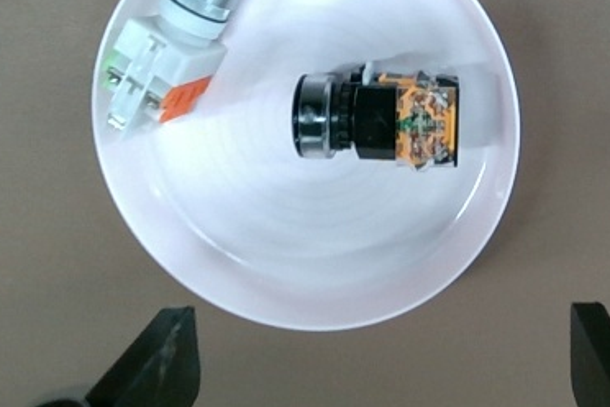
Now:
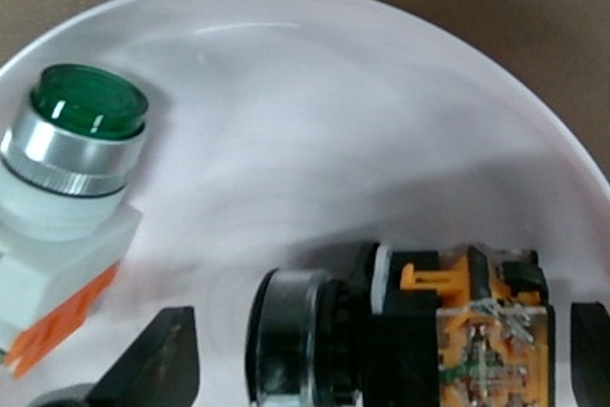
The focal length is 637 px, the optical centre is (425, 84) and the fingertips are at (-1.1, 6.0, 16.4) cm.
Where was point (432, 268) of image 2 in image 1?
[397, 77]
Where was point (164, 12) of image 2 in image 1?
out of view
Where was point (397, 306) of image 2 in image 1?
[376, 85]
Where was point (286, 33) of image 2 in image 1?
out of view
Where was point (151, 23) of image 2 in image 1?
out of view
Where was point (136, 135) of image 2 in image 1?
out of view
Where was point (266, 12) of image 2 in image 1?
out of view
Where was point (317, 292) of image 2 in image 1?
[330, 86]
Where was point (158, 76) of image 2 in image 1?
out of view
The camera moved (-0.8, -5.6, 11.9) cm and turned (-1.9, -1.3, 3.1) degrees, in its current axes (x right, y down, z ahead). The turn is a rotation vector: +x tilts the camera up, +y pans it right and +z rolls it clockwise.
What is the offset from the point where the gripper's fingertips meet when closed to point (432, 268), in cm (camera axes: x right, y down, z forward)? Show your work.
Same point in image 1: (397, 77)
Lens distortion: small
With the camera's turn undone = (397, 77) rotated by (1.9, 1.3, -3.1) degrees = (411, 57)
Parallax in y = 57 - 268 = -211 px
Pixels from centre = 57 - 84 = -27 px
Depth = (focal length * move down - pixels from centre * move ahead) / parallax = (637 * (-5.6) - (-27) * 11.9) / (-211) = (-3567.2 - (-321.3)) / (-211) = -3245.9 / (-211) = 15.4 cm
Right of the camera = (x - centre x) * depth / focal length = (432 - 425) * 15.4 / 637 = 0.2 cm
Down from the camera = (y - centre y) * depth / focal length = (268 - 84) * 15.4 / 637 = 4.4 cm
From the fingertips = (right, down, depth) - fingertips = (0.2, 4.4, 15.4) - (-1.1, 6.0, 16.4) = (1.3, -1.6, -1.0) cm
Between the fingers? maybe
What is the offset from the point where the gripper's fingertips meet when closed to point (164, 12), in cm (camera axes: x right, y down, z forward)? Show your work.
Same point in image 1: out of view, so can't triangulate
Depth ~ 14.6 cm
Right of the camera = (x - centre x) * depth / focal length = (164 - 425) * 14.6 / 637 = -6.0 cm
Down from the camera = (y - centre y) * depth / focal length = (12 - 84) * 14.6 / 637 = -1.7 cm
From the fingertips = (right, down, depth) - fingertips = (-6.0, -1.7, 14.6) - (-1.1, 6.0, 16.4) = (-4.9, -7.7, -1.8) cm
Between the fingers? no
